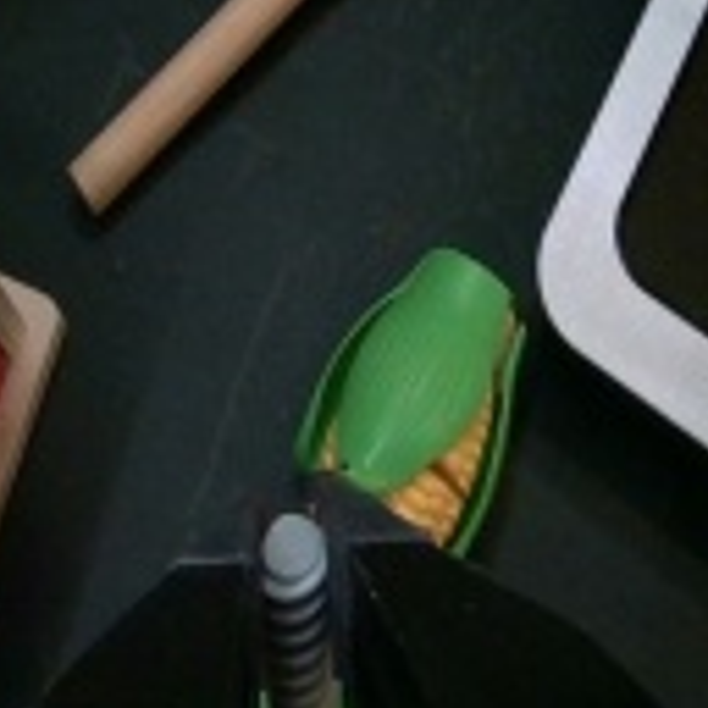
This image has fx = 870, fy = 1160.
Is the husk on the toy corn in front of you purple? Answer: No, it's green.
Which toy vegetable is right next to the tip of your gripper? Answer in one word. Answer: Corn
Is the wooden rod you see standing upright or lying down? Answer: Lying down
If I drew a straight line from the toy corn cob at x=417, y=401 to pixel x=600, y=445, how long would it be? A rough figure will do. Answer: 63 mm
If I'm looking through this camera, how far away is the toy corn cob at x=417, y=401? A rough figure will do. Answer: 217 mm
